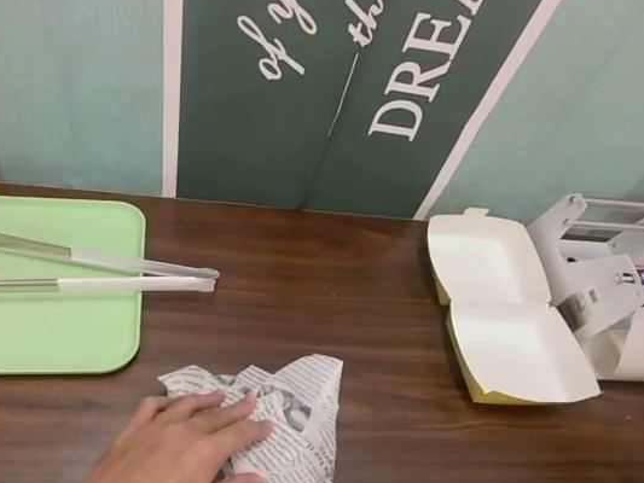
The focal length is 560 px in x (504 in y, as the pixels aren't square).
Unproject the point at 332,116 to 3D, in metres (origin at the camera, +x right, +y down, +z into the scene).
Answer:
(0.009, -0.134, 0.560)

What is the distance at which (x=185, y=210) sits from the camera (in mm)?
644

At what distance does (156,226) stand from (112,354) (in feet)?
0.690

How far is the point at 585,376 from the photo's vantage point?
0.538m

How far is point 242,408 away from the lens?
42.9 centimetres

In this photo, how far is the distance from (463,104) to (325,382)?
0.325 meters

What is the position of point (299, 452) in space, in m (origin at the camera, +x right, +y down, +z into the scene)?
(-0.017, 0.179, 0.414)

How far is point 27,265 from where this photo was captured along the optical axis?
0.492 m

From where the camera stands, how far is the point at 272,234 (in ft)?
2.101

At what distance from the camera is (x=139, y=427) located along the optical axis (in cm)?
36.1

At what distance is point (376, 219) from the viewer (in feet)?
2.271

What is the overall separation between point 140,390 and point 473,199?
0.445 m

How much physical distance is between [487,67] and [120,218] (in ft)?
1.268

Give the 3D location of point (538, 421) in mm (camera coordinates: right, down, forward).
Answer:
(205, 191, 539)

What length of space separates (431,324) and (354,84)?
27.6 cm

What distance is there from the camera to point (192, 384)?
0.437 meters

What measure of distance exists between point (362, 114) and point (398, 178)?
0.333 ft

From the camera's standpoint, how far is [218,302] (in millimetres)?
552
